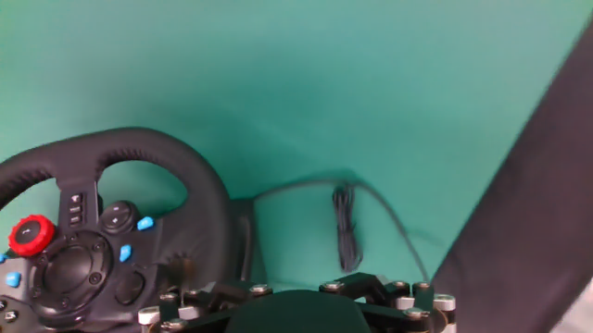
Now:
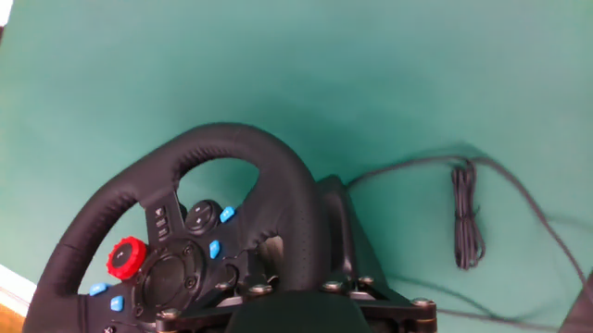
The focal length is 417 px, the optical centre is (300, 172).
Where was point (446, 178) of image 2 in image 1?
[329, 198]
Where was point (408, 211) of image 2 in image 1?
[298, 224]
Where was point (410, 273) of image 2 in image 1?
[297, 276]
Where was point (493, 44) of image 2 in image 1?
[371, 89]
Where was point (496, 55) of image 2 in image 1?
[373, 98]
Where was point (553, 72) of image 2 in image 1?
[416, 116]
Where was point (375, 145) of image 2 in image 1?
[272, 166]
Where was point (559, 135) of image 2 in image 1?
[418, 167]
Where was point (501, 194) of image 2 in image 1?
[373, 212]
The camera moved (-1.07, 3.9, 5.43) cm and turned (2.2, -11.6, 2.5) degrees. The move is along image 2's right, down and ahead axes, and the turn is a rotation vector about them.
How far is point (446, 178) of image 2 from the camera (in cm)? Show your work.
Same point in image 1: (329, 198)
Lens distortion: small
Without the rotation = (329, 198) rotated by (-2.2, 11.6, -2.5) degrees = (418, 212)
Shift in y = 212 - 178 = 34 px
Pixels from centre = 212 - 172 = 40 px
Depth = (focal length * move down - pixels from centre * move ahead) / shift = (417 * 3.9 - 40 * 5.43) / 34 = (1626.3 - 217.2) / 34 = 1409.1 / 34 = 41.4 cm
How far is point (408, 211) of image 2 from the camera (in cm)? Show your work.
Same point in image 1: (298, 224)
Lens distortion: small
Without the rotation = (298, 224) rotated by (-2.2, 11.6, -2.5) degrees = (386, 240)
Shift in y = 240 - 211 = 29 px
Pixels from centre = 240 - 172 = 68 px
Depth = (focal length * move down - pixels from centre * move ahead) / shift = (417 * 3.9 - 68 * 5.43) / 29 = (1626.3 - 369.24) / 29 = 1257.06 / 29 = 43.3 cm
